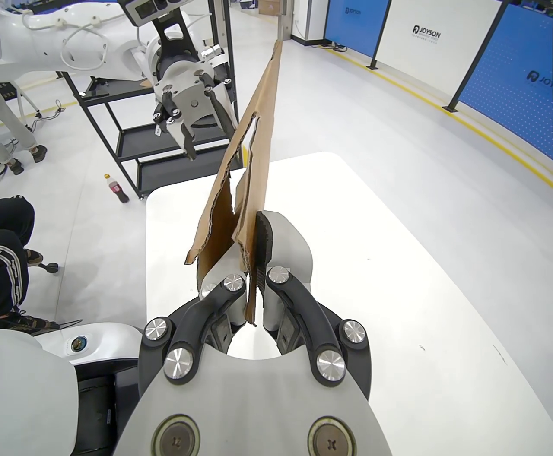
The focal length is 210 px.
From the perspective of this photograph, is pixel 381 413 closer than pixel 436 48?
Yes

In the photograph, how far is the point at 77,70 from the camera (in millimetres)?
293

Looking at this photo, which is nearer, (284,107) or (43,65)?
(43,65)

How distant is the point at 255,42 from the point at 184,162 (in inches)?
141.96

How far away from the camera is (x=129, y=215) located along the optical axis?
144.5 cm

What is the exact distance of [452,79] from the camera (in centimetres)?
206.0

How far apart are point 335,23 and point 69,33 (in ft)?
14.824

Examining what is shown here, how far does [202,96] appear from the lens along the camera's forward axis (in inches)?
9.13

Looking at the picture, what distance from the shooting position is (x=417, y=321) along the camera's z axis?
0.362 metres

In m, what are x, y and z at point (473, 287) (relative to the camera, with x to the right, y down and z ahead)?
(1.208, 0.333, 1.060)

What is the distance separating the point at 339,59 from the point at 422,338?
416.2cm

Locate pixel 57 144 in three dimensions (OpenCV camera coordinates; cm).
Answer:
(-205.5, -86.2, 207.2)

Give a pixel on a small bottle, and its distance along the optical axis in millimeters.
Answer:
(117, 188), 1437 millimeters

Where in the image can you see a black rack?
(117, 90)

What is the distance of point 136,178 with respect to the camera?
1.615 m

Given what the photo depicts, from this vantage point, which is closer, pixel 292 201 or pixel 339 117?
pixel 292 201

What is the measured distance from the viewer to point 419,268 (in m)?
0.419

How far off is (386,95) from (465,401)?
309.4 cm

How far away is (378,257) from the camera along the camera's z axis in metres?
0.438
